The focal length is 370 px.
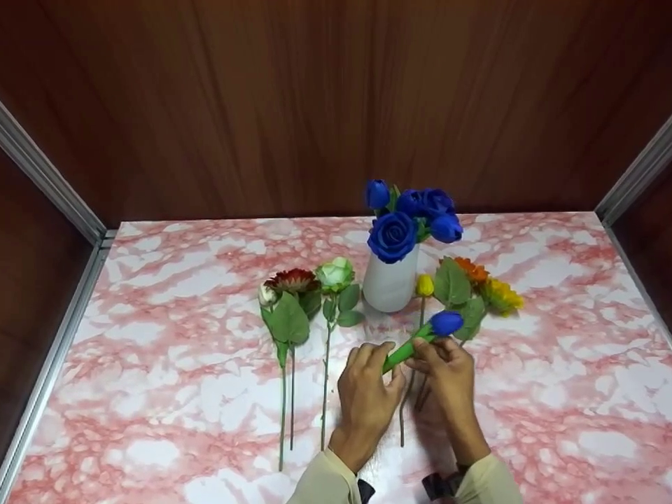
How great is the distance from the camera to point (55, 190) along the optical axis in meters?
0.731

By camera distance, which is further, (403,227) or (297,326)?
(297,326)

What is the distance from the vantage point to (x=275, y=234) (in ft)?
2.722

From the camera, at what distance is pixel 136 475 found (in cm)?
55.8

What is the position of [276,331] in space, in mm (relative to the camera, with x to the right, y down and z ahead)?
(-109, 147, 678)

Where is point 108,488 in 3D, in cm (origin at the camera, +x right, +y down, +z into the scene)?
(-34.7, 36.0, 55.1)

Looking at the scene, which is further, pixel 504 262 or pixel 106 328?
pixel 504 262

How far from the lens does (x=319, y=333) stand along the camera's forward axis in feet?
2.266

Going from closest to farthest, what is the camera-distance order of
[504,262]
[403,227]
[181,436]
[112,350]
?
[403,227] → [181,436] → [112,350] → [504,262]

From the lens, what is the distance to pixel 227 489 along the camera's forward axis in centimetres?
55.2

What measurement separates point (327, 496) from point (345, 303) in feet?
1.127

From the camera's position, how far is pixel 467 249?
799 millimetres

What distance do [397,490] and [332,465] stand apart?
172mm

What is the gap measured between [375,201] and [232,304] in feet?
1.287

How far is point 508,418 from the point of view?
1.976 ft

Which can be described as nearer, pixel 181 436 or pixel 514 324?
pixel 181 436

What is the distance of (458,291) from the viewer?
2.299 feet

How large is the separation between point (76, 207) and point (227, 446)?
59.3cm

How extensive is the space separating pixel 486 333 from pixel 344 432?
357 mm

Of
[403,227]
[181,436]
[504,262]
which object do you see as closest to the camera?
[403,227]

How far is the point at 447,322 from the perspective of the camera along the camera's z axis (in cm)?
51.6

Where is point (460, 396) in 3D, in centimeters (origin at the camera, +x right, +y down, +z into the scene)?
(15.6, 18.0, 46.2)

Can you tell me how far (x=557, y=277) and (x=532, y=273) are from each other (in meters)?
0.046
